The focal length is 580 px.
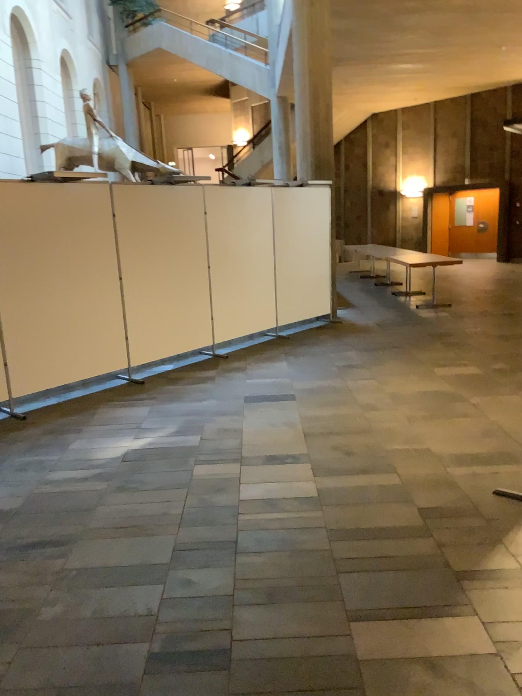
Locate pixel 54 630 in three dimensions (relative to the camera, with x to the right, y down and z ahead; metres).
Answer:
(-0.80, 1.14, 2.26)

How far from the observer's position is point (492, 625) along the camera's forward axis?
2.18 m

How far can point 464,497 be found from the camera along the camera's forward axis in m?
3.15

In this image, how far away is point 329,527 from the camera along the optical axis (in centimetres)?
291

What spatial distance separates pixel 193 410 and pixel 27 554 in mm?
2168

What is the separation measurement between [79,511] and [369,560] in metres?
1.61

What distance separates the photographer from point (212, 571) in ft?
8.52

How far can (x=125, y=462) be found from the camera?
3.82 m

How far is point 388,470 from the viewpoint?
3.53 m

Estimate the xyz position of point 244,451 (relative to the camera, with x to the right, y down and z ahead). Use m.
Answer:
(-0.10, 0.76, 3.95)

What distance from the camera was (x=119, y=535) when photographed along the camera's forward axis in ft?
9.61

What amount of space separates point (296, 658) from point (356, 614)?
326 millimetres

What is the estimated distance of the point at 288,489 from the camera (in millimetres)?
3350

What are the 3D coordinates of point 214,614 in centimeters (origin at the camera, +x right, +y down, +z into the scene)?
(-18, 109, 231)

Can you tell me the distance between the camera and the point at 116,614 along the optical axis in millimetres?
2334
